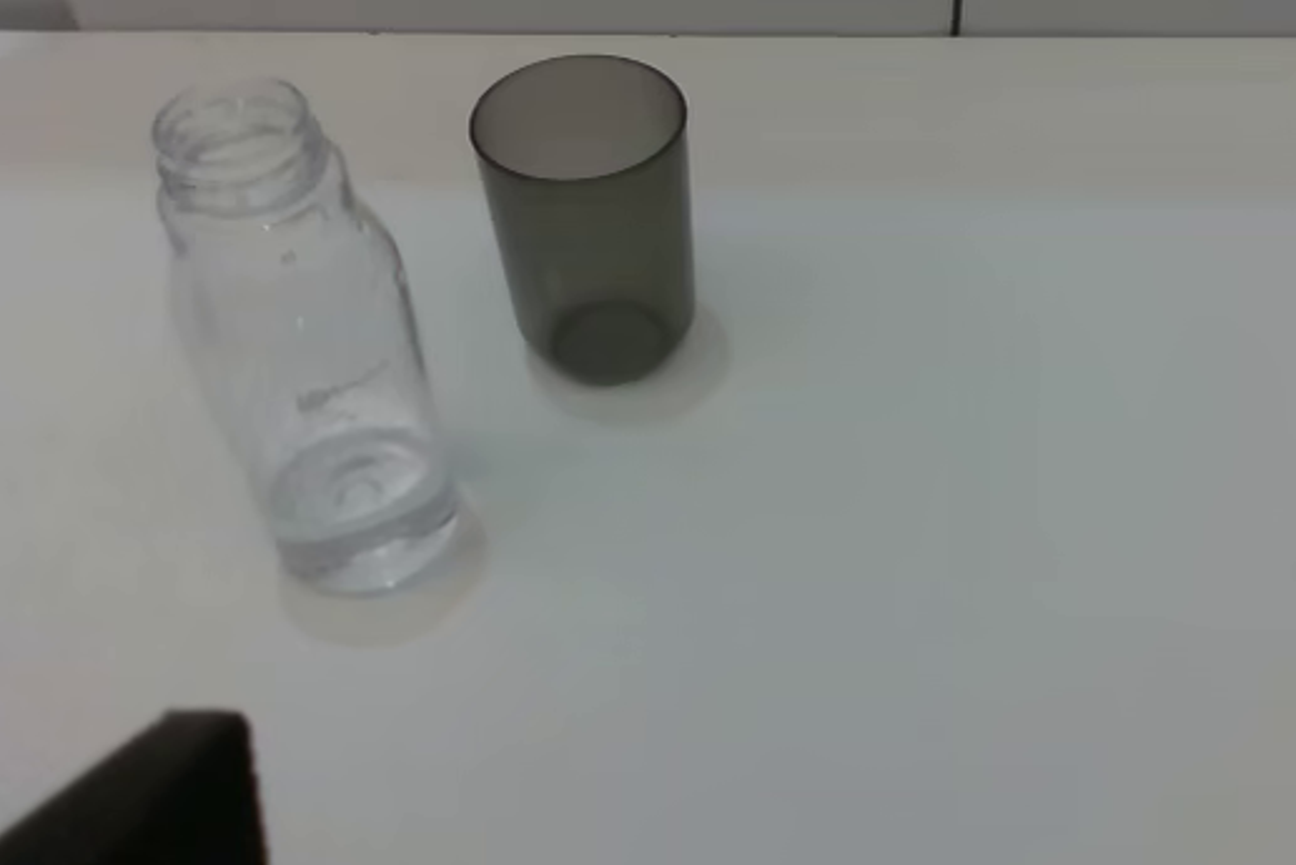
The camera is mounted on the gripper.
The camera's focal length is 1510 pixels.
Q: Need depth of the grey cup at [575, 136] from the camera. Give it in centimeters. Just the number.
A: 51.9
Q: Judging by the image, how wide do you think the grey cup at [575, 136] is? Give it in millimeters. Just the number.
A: 66
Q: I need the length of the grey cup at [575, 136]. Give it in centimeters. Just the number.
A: 11.1
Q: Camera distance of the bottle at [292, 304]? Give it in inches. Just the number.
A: 15.2
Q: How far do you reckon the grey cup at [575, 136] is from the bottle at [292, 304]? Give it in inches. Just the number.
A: 6.3
